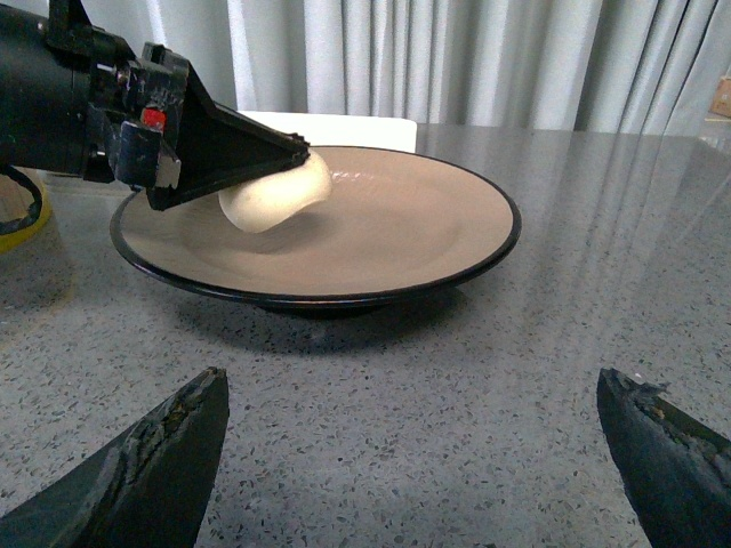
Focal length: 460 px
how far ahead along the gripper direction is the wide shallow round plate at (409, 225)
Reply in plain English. The forward distance from the fingertips along the approach axis to the wide shallow round plate at (409, 225) is 0.198 m.
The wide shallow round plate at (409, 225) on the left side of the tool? No
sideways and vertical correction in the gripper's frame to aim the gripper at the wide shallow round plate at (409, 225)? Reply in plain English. To line the gripper up with the wide shallow round plate at (409, 225) in its own frame, it should move 0.019 m right and 0.048 m down.
